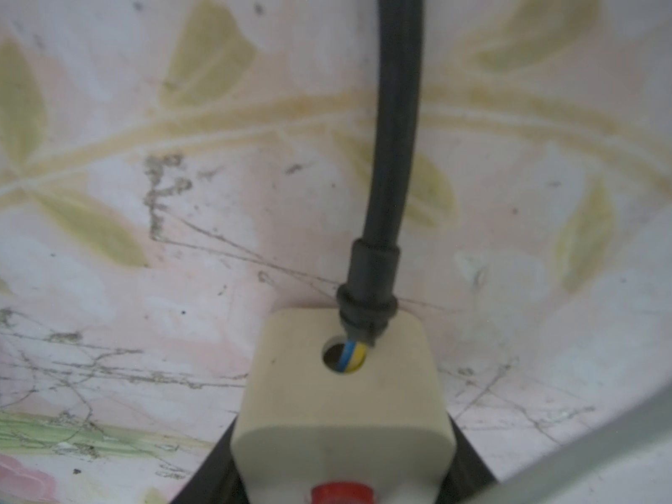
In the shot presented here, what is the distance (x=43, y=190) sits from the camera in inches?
2.79

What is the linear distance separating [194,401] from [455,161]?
120mm

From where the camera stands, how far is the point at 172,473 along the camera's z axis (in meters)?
0.150

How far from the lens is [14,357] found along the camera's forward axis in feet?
0.377

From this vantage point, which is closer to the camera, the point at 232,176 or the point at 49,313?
the point at 232,176

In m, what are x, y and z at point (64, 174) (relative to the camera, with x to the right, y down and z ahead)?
(-0.064, -0.017, 0.067)

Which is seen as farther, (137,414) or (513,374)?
(137,414)

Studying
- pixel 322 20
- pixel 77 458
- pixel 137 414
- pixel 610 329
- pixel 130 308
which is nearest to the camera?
pixel 322 20

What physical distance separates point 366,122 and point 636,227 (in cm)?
5.7

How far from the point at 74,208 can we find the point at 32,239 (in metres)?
0.021

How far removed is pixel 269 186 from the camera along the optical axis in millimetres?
62

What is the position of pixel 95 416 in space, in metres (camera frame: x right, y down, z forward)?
(-0.106, 0.068, 0.129)

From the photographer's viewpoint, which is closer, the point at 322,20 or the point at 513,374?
the point at 322,20

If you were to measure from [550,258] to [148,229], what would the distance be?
9.5cm

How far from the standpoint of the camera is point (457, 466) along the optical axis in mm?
71

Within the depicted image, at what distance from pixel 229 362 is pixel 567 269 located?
9.8cm

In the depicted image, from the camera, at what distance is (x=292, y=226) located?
0.217 feet

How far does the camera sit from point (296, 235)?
67 millimetres

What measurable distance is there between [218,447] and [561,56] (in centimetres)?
11.0

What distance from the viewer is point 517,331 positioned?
7.2cm

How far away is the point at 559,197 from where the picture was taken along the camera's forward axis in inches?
2.13

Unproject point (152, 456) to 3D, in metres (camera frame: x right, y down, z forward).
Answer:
(-0.089, 0.093, 0.142)

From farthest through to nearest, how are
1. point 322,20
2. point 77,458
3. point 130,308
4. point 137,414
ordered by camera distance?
point 77,458 → point 137,414 → point 130,308 → point 322,20
